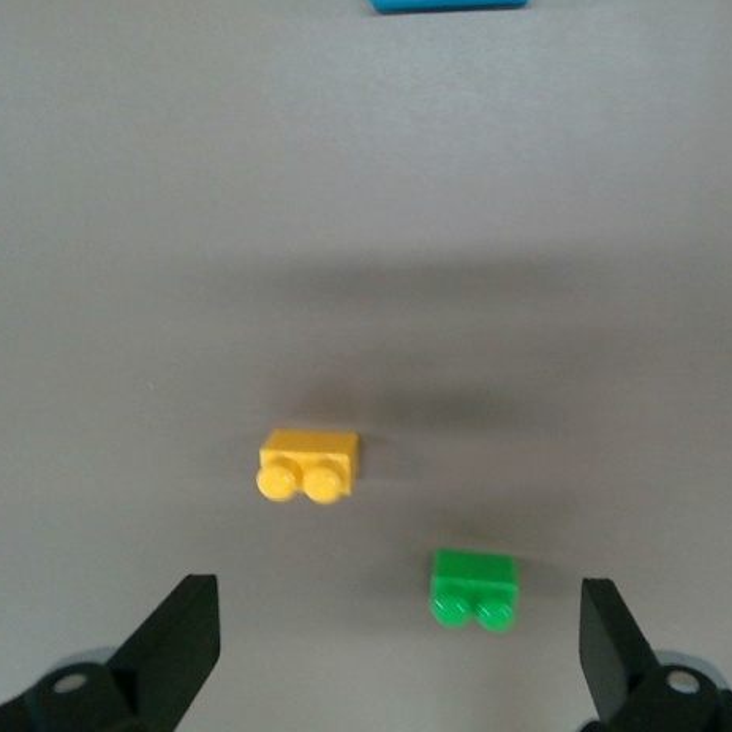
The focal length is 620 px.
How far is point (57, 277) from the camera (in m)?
0.427
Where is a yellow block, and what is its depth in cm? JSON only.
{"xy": [310, 464], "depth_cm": 42.6}
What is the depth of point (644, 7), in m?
0.369
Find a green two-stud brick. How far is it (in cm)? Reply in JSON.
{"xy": [476, 588], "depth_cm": 45.3}
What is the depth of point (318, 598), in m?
0.507
